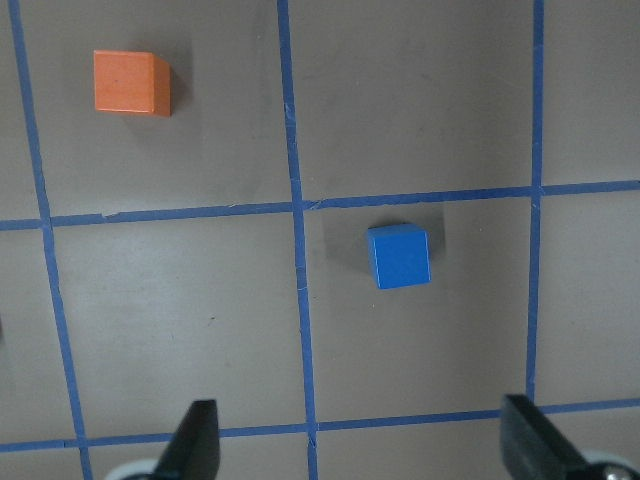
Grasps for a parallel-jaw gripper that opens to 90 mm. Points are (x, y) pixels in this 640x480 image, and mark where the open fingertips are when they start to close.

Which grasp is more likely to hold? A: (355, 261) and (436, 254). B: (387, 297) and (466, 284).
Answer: A

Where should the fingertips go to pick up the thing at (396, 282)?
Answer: [[359, 258], [432, 249]]

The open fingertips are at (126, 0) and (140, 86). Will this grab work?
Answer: No

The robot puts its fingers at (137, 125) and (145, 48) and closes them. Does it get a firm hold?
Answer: Yes

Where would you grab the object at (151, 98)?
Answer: [[129, 41], [149, 133]]

